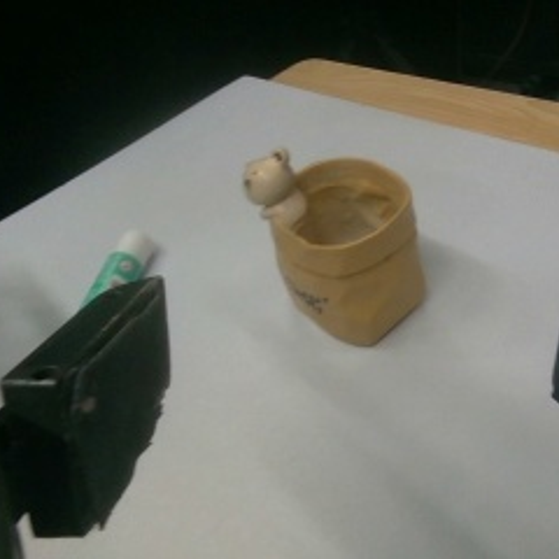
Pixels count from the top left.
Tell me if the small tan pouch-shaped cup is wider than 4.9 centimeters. yep
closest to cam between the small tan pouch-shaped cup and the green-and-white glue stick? small tan pouch-shaped cup
